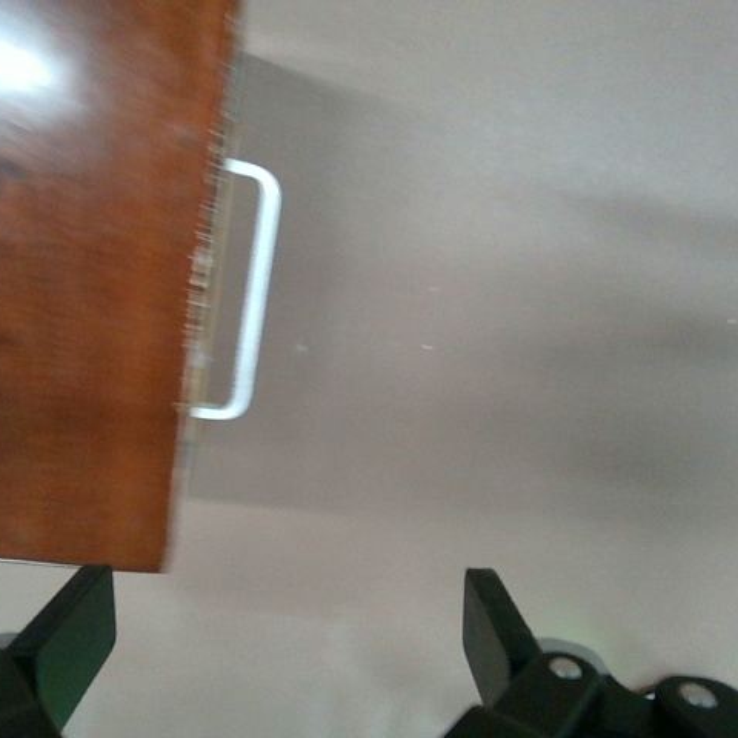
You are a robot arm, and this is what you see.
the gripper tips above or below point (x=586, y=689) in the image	above
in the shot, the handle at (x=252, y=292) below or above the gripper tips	above
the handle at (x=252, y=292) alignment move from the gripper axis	5.7 centimetres to the left, then 10.4 centimetres up
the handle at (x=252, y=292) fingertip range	40.5 centimetres
